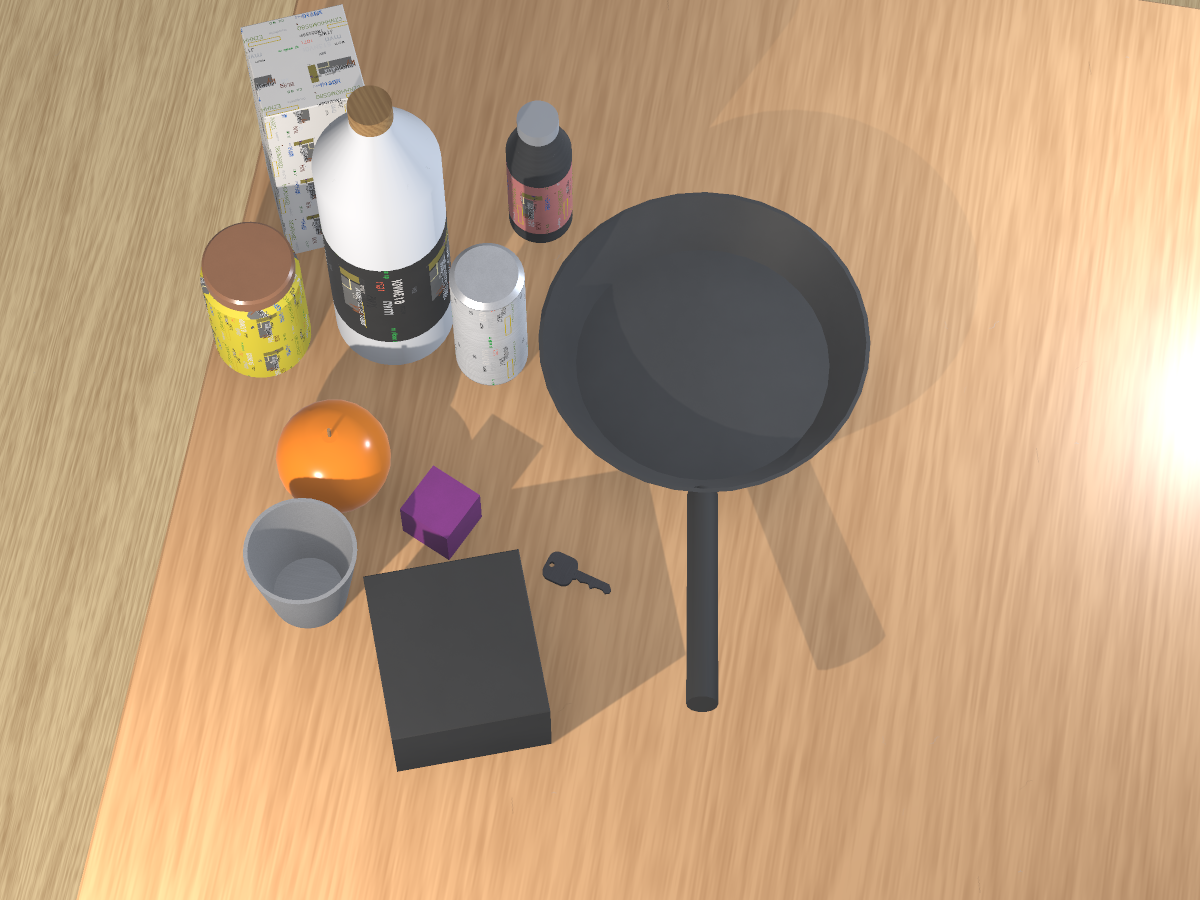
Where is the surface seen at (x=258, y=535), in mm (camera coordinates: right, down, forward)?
(-238, 60, 2356)

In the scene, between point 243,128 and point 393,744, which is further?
point 243,128

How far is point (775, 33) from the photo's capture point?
8.510 feet

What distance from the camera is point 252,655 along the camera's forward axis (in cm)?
239.3

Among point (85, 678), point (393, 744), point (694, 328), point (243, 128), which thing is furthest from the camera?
point (243, 128)

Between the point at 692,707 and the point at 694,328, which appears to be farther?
the point at 694,328

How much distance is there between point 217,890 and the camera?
7.627ft

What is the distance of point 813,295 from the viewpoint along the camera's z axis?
98.13 inches

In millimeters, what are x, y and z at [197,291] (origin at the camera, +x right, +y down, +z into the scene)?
(-380, -149, 3186)

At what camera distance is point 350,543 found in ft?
7.708

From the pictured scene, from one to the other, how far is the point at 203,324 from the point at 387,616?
903 millimetres

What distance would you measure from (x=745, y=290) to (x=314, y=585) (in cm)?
39.0

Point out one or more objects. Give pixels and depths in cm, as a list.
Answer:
- key (569, 572): 241.4 cm
- box (299, 105): 232.8 cm

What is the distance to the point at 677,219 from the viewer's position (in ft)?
8.196

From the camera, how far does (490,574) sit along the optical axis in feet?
7.681

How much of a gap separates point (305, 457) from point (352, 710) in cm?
18.1

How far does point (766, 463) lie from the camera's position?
8.029ft

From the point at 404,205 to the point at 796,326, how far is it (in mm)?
363
